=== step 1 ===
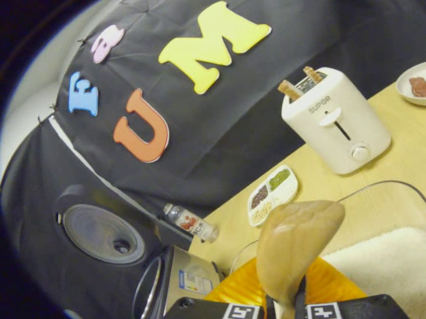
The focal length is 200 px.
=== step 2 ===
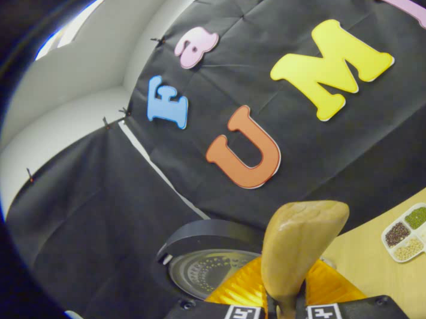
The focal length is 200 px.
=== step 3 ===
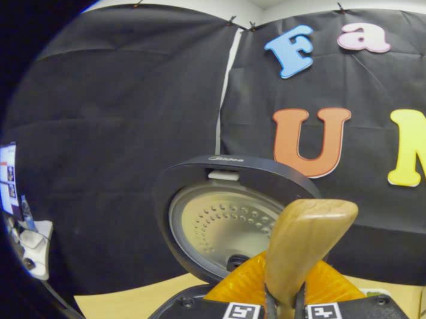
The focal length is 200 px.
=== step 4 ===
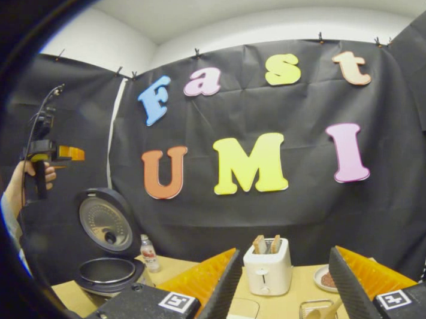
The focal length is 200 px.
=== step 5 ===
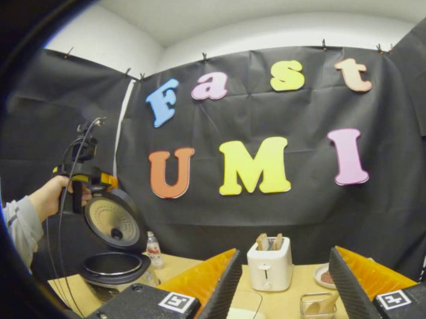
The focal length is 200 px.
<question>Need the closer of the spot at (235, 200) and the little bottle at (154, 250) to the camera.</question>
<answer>the little bottle at (154, 250)</answer>
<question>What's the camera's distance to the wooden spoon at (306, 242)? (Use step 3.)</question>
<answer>7 cm</answer>
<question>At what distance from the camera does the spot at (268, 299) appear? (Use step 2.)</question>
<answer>7 cm</answer>
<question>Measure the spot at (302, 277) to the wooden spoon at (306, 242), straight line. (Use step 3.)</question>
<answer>3 cm</answer>
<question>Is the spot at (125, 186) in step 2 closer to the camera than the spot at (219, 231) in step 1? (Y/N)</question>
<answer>N</answer>
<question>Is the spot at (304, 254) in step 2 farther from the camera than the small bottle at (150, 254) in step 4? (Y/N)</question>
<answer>N</answer>
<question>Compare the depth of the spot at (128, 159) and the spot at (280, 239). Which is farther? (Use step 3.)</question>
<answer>the spot at (128, 159)</answer>
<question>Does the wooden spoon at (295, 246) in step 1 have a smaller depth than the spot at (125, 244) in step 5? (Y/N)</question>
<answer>Y</answer>
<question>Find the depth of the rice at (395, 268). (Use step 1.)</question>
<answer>9 cm</answer>
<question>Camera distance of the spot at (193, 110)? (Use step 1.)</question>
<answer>68 cm</answer>
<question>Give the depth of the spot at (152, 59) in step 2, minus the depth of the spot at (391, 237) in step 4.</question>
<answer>35 cm</answer>
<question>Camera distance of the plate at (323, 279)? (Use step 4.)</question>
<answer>45 cm</answer>
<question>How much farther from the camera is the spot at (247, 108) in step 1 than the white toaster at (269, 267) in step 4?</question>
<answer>17 cm</answer>
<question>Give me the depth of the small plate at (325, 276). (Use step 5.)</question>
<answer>47 cm</answer>
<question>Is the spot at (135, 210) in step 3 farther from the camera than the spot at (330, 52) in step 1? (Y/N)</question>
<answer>Y</answer>
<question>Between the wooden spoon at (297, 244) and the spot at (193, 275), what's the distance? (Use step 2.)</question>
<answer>37 cm</answer>
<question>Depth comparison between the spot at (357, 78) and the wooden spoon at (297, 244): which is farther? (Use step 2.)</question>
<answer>the spot at (357, 78)</answer>
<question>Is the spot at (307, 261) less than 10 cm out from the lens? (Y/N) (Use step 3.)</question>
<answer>Y</answer>
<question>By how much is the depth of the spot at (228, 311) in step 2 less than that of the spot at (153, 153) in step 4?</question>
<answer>101 cm</answer>
